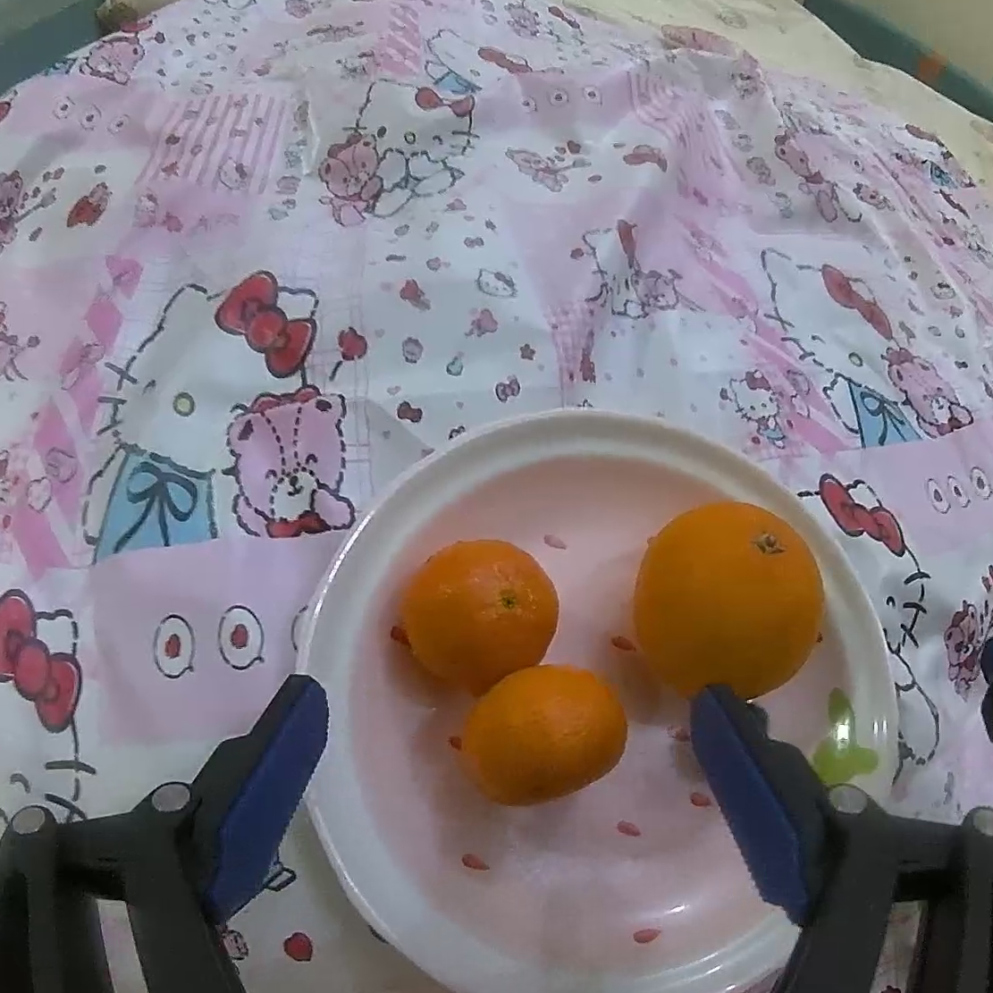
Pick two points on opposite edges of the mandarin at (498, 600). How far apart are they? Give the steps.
Actual span: about 4.3 cm
Opposite edges: (411, 649), (546, 574)
Span in pixels = sqrt((546 - 411)^2 + (649 - 574)^2) = 154 px
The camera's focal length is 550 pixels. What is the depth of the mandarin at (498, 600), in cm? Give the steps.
Distance from the camera = focal length * actual span / span in pixels = 550 * 4.3 / 154 = 15.4 cm
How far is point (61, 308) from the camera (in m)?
0.178
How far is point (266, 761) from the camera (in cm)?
8.2
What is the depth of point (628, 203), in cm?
24.2
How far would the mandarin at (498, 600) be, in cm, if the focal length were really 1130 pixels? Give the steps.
Distance from the camera = focal length * actual span / span in pixels = 1130 * 4.3 / 154 = 31.6 cm
